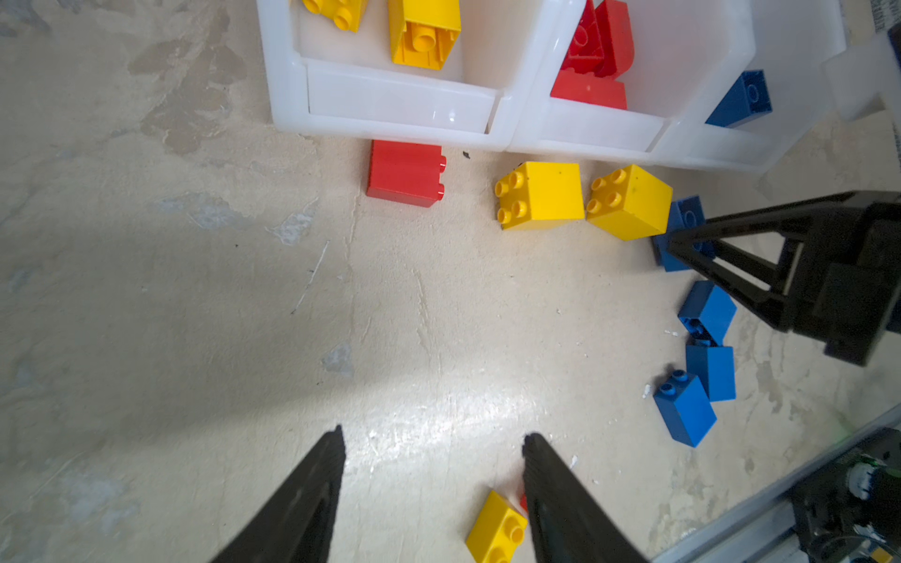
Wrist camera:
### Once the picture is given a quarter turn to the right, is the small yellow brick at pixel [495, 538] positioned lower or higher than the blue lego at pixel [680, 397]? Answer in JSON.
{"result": "higher"}

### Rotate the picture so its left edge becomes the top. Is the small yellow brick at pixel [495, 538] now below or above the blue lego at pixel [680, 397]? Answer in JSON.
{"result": "above"}

